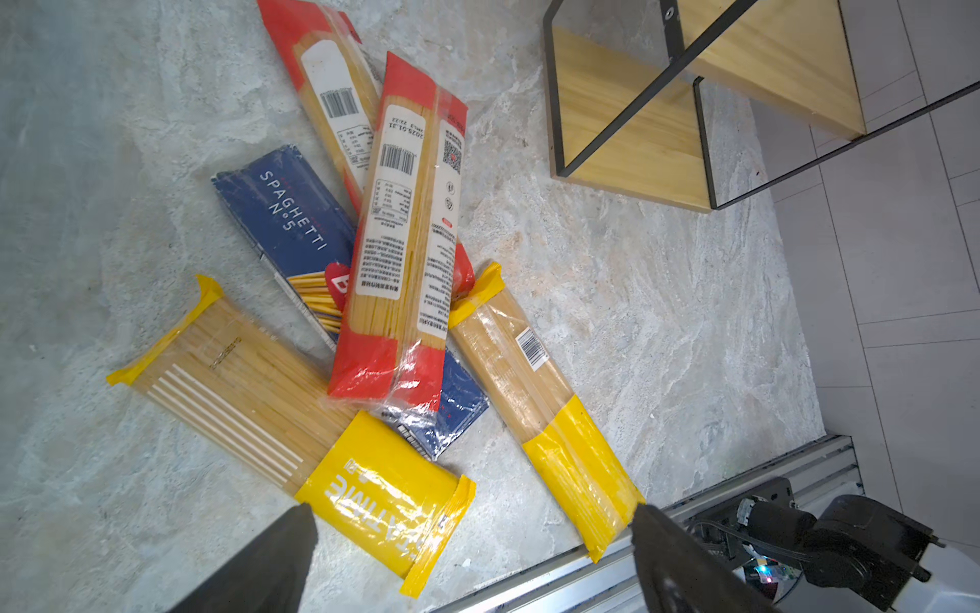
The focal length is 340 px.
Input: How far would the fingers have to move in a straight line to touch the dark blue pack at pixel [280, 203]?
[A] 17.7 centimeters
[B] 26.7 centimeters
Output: [B] 26.7 centimeters
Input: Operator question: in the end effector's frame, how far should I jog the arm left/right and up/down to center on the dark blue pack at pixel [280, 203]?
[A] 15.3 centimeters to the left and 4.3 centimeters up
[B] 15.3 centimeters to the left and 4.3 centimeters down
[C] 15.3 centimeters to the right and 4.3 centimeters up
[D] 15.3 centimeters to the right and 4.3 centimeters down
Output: [A] 15.3 centimeters to the left and 4.3 centimeters up
